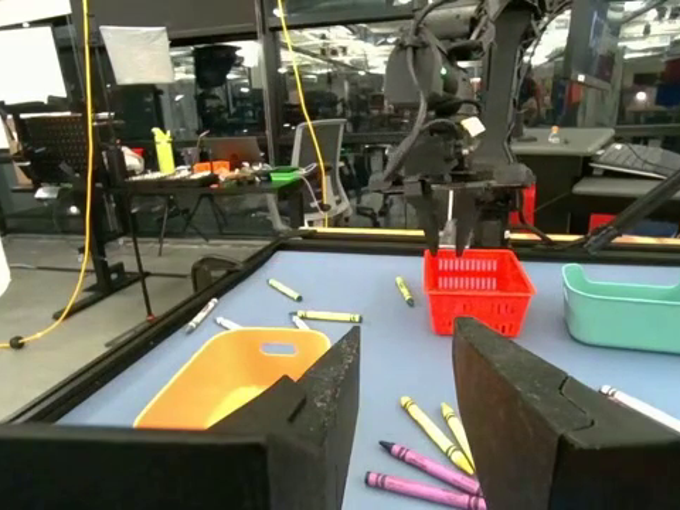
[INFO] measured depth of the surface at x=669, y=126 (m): 3.14
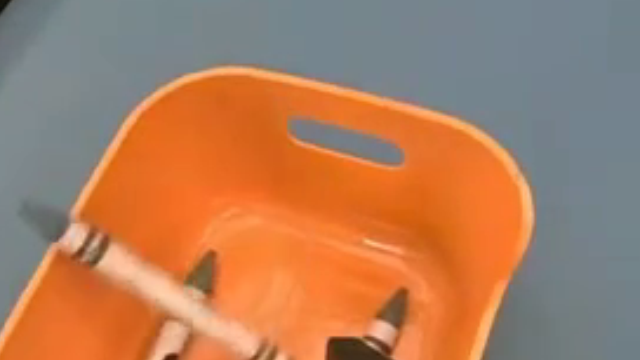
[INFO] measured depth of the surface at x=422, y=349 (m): 0.22
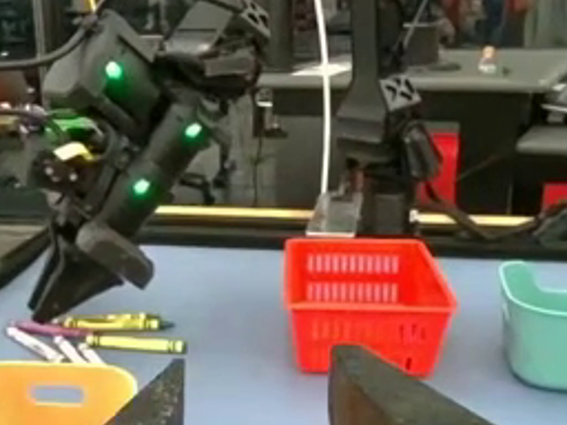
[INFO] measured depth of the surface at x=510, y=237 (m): 0.75
